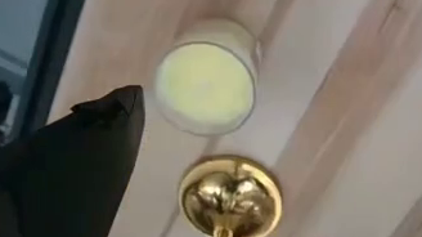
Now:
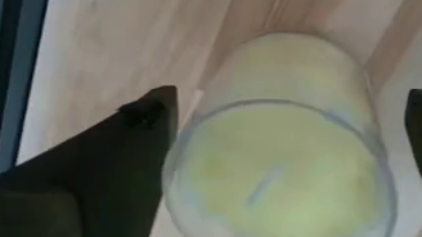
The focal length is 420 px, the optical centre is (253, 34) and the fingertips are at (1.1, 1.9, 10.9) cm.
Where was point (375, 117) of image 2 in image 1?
[257, 73]
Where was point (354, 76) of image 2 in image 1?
[250, 46]
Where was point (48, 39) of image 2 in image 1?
[82, 25]
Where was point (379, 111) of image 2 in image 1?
[261, 69]
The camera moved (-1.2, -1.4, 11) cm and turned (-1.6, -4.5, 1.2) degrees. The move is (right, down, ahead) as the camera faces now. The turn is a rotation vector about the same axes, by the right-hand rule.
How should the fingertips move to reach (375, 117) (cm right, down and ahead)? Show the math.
Match in image 1: (257, 73)
Lens distortion: small
Without the rotation = (257, 73) rotated by (1.6, 4.5, -1.2) degrees = (291, 61)
Disparity in x = 291 − 375 = -84 px
Pixels from centre = 291 − 253 = 38 px
Depth = (focal length × move right − pixels from centre × move ahead) ÷ disparity = (420 × (-1.2) − 38 × 11) ÷ (-84) = (-504 − 418) ÷ (-84) = -922 ÷ (-84) = 11.0 cm
Right of the camera = (x − centre x) × depth ÷ focal length = (375 − 253) × 11.0 ÷ 420 = 3.2 cm
Down from the camera = (y − centre y) × depth ÷ focal length = (117 − 34) × 11.0 ÷ 420 = 2.2 cm
From the fingertips = (right, down, depth) − fingertips = (3.2, 2.2, 11.0) − (1.1, 1.9, 10.9) = (2.1, 0.3, 0.1) cm
Is that point where the fingertips would close? maybe
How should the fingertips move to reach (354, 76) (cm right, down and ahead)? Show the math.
Match in image 1: (250, 46)
Lens distortion: small
Without the rotation = (250, 46) rotated by (1.6, 4.5, -1.2) degrees = (283, 34)
Disparity in x = 283 − 354 = -71 px
Pixels from centre = 283 − 253 = 30 px
Depth = (focal length × move right − pixels from centre × move ahead) ÷ disparity = (420 × (-1.2) − 30 × 11) ÷ (-71) = (-504 − 330) ÷ (-71) = -834 ÷ (-71) = 11.7 cm
Right of the camera = (x − centre x) × depth ÷ focal length = (354 − 253) × 11.7 ÷ 420 = 2.8 cm
Down from the camera = (y − centre y) × depth ÷ focal length = (76 − 34) × 11.7 ÷ 420 = 1.2 cm
From the fingertips = (right, down, depth) − fingertips = (2.8, 1.2, 11.7) − (1.1, 1.9, 10.9) = (1.7, -0.7, 0.8) cm
Is that point where the fingertips would close? maybe
